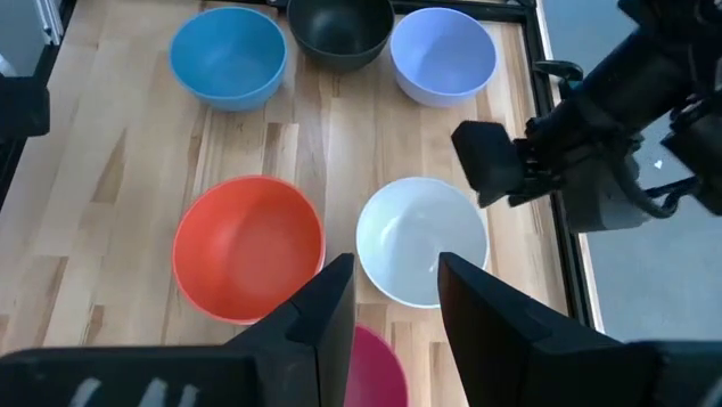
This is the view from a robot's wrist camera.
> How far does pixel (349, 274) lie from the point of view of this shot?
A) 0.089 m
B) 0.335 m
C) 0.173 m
A
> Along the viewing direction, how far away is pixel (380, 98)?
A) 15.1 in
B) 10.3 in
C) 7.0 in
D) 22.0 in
D
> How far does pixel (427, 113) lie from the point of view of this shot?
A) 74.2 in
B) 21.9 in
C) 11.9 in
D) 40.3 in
B
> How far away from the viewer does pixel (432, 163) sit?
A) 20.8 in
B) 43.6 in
A
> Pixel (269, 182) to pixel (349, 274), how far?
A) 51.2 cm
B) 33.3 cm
B
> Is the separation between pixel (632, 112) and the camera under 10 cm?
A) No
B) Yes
A
